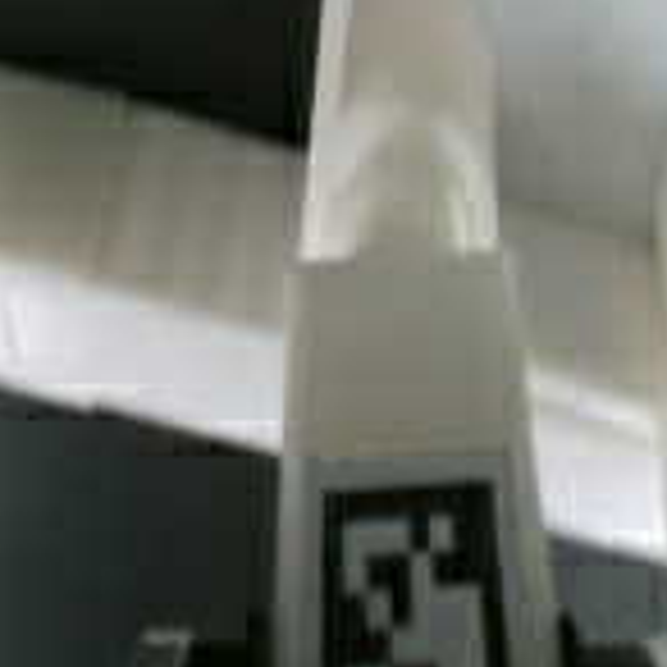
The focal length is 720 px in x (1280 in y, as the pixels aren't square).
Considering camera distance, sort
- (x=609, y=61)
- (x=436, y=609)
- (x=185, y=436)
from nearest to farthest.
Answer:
(x=436, y=609), (x=609, y=61), (x=185, y=436)

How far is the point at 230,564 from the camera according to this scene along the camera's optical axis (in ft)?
0.774

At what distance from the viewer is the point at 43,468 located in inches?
8.83

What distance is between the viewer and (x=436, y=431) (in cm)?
7.8

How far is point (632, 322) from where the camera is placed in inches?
5.76

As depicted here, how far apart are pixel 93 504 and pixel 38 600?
0.155 feet

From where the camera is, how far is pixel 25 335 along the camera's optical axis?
0.496 feet

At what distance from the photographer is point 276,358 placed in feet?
0.481

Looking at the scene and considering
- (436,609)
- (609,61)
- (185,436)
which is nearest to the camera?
(436,609)

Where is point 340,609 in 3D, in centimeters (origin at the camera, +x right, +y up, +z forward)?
(0.1, -1.5, 7.2)

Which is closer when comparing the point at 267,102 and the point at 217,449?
the point at 267,102

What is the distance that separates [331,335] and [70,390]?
0.092 meters

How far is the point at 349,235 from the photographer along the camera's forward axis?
9.7 cm

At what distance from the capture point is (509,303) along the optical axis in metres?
0.084

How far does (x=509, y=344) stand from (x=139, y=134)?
0.101 meters

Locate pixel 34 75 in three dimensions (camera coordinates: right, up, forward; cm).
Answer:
(-6.5, 3.2, 16.0)

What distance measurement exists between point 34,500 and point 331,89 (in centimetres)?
15.0

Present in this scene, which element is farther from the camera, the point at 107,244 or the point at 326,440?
the point at 107,244

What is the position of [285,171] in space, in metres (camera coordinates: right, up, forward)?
(-0.011, 0.020, 0.158)

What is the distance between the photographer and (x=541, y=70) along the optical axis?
0.139 metres
